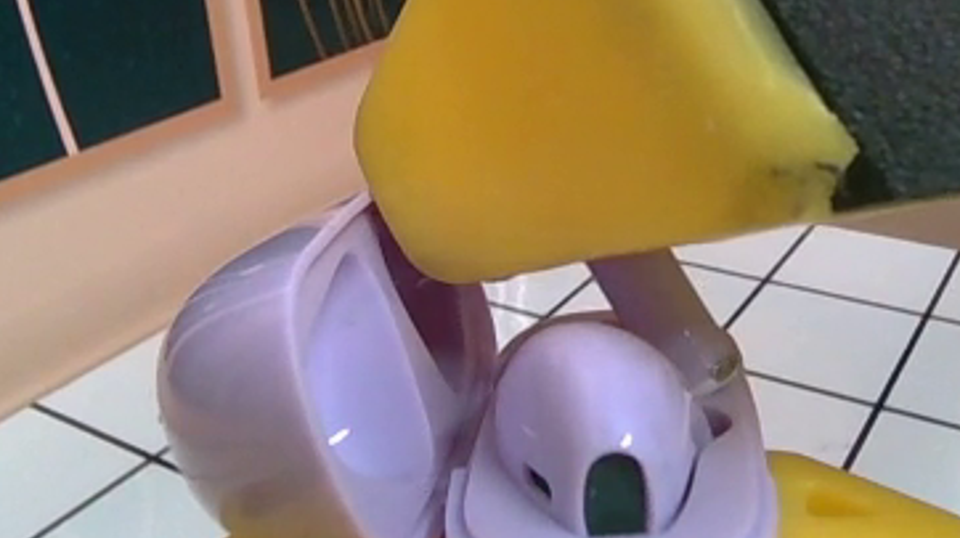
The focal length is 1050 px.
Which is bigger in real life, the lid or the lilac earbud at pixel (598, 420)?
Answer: The lid.
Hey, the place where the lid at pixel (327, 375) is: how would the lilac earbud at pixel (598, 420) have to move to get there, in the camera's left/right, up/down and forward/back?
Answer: Left 16 mm; up 3 mm; forward 0 mm.
